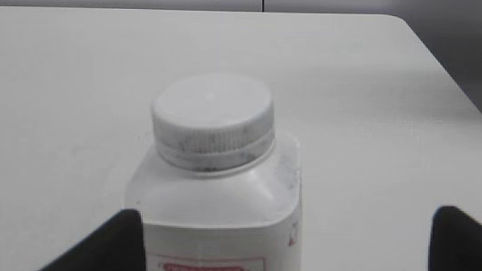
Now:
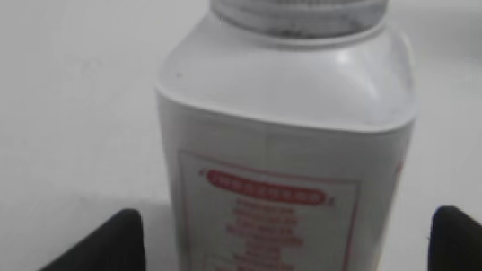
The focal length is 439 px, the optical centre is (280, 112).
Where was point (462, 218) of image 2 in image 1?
on the gripper
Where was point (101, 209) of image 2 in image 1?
hidden
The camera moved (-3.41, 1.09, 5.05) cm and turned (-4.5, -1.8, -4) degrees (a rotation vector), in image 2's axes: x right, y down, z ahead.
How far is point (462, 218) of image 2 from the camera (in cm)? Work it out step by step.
In image 1: it moves with the camera, so can't triangulate
Estimated depth ≈ 10.9 cm
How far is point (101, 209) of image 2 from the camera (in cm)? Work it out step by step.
In image 1: hidden, so can't triangulate
Estimated depth ≈ 16.8 cm
